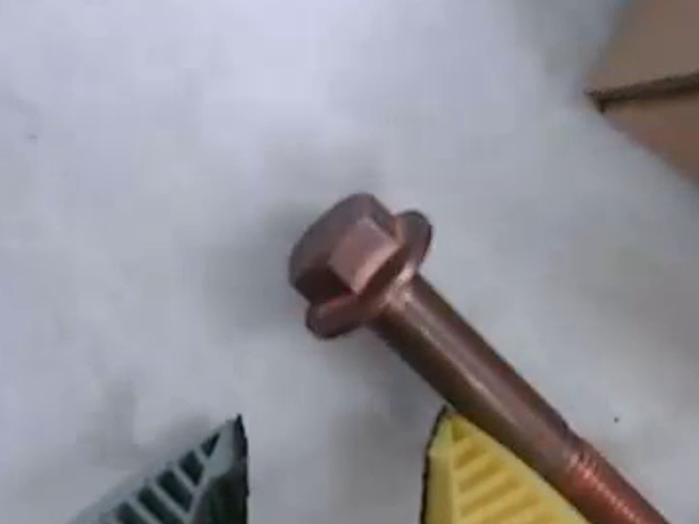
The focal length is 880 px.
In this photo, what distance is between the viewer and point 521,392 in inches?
4.86

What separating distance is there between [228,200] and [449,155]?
3.4 cm

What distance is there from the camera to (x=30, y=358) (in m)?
0.124

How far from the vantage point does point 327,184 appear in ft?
0.432

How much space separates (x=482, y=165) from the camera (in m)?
0.137

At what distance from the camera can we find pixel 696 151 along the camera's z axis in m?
0.131

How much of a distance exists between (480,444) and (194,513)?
38mm

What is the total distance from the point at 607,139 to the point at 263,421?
0.226ft

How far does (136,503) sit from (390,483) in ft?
0.152

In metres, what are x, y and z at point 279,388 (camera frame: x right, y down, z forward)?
(-0.011, 0.019, 0.132)

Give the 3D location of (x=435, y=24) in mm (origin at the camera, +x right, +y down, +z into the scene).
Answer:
(13, -35, 134)

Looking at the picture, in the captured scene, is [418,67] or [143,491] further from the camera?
[418,67]

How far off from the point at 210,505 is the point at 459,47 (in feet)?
0.248

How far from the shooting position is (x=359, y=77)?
0.432 ft

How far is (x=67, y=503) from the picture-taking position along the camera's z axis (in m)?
0.126

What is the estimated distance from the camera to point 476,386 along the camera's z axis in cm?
12.3

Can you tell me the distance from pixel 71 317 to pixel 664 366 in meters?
0.094

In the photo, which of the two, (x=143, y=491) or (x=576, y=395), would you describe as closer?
(x=143, y=491)

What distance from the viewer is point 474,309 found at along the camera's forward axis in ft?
0.454

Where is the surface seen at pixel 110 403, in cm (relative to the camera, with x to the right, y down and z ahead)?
(-3.5, 2.1, 12.7)
